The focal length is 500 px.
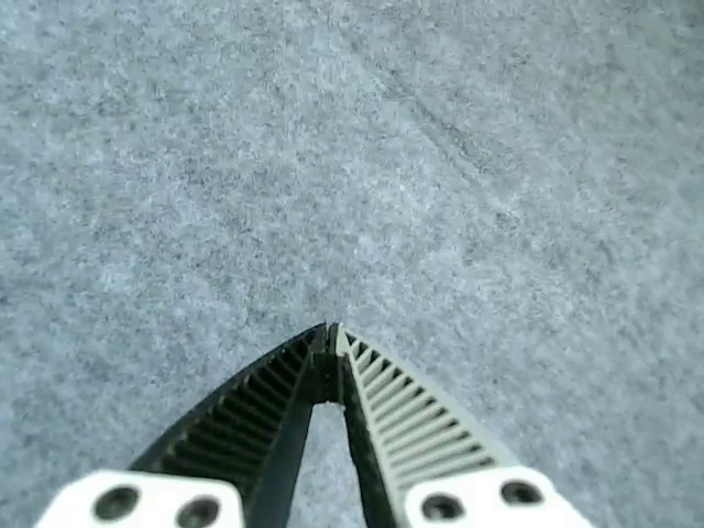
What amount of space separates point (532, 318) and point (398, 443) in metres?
0.089

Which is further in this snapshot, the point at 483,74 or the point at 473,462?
the point at 483,74

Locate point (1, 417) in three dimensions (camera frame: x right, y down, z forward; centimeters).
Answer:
(-8.8, 3.9, 12.5)

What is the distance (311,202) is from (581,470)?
0.382ft

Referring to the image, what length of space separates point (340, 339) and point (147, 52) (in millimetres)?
114

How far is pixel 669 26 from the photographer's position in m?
0.210

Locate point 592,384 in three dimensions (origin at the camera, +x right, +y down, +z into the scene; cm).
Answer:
(7.7, 3.9, 15.9)

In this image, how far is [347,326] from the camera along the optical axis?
149 mm

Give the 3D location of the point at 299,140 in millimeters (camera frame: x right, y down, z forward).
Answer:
(-17, -40, 162)

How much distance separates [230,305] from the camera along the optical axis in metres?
0.144

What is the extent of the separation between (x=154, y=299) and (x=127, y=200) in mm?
31

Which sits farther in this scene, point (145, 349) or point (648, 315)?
point (648, 315)

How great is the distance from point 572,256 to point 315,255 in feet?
0.291

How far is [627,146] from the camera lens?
18.8cm

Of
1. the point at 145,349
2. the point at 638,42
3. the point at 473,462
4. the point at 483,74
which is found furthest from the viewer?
the point at 638,42

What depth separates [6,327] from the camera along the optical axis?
0.131 meters

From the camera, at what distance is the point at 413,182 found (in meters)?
0.166

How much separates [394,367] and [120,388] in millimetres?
76

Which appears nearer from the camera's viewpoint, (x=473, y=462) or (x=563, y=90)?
(x=473, y=462)

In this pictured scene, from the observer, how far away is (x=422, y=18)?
0.608 feet

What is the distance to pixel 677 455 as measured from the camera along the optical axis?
0.159 metres

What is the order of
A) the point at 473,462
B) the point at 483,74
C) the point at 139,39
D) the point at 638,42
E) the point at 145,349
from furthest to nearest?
the point at 638,42, the point at 483,74, the point at 139,39, the point at 145,349, the point at 473,462

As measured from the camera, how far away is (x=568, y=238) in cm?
17.2
